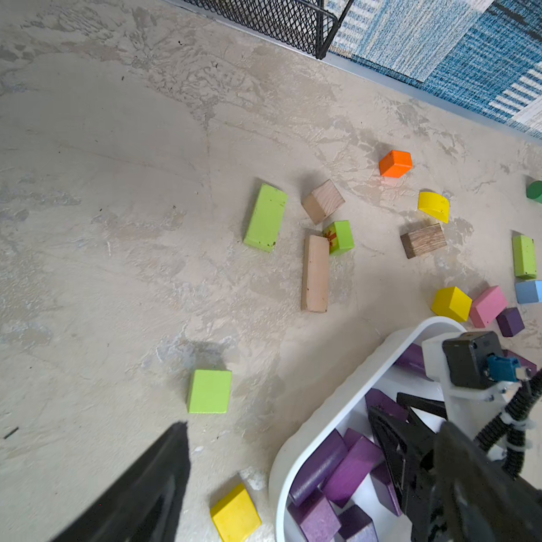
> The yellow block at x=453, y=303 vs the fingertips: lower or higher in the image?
higher
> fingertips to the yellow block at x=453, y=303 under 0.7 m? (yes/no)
yes
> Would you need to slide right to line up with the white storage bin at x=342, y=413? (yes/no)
yes
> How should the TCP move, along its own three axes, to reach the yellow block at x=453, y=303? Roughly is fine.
6 in right, 4 in down, 9 in forward
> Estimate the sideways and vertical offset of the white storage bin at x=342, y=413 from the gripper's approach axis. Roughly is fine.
1 in right, 5 in down
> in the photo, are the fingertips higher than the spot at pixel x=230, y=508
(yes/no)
yes
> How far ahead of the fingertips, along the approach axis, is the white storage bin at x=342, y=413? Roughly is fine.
approx. 4 in
